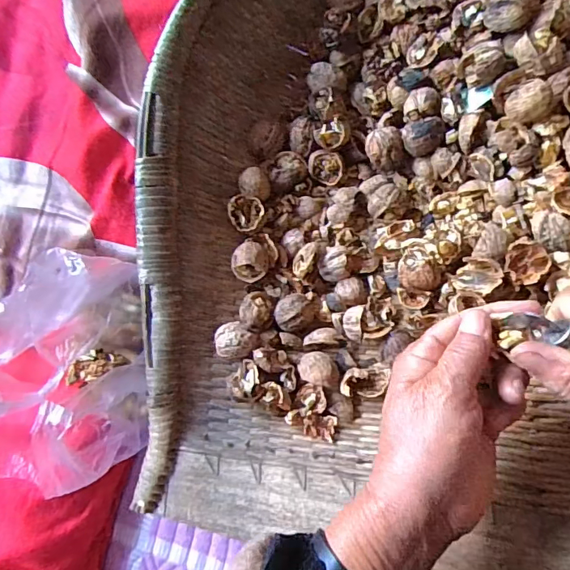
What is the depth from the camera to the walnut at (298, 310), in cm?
38.6
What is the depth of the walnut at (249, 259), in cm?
39.4
